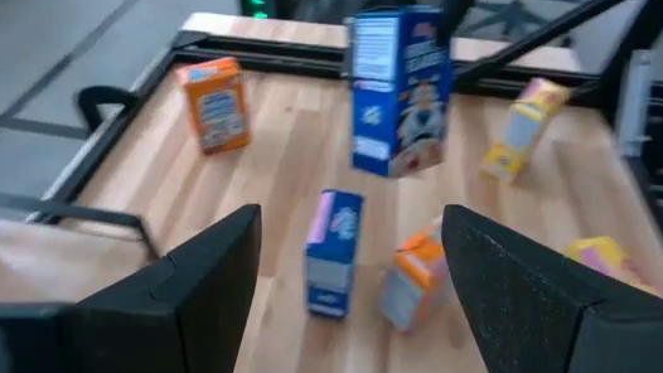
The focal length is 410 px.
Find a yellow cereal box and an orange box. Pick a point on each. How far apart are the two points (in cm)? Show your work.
Yellow cereal box: pixel (542, 98), depth: about 47.9 cm
Orange box: pixel (209, 80), depth: about 50.6 cm
Offset in the image plane: about 40.0 cm
Depth offset = 50.6 - 47.9 = 2.7 cm
Total distance = sqrt(offset in the image plane^2 + depth offset^2) = sqrt(40.0^2 + 2.7^2) = 40.1 cm
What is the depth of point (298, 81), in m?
0.71
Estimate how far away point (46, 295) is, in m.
0.28
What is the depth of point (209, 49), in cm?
74.9
